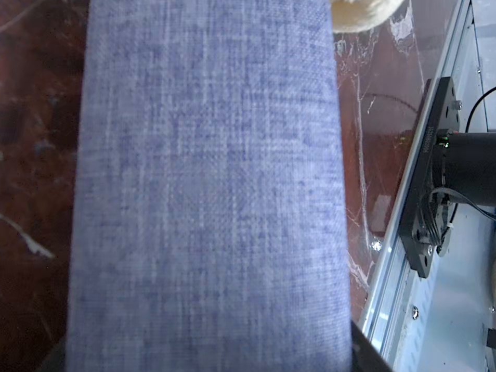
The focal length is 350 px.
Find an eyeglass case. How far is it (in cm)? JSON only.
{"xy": [203, 153], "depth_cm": 7.1}
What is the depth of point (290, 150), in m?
0.07
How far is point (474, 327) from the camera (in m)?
0.53
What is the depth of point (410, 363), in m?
0.30
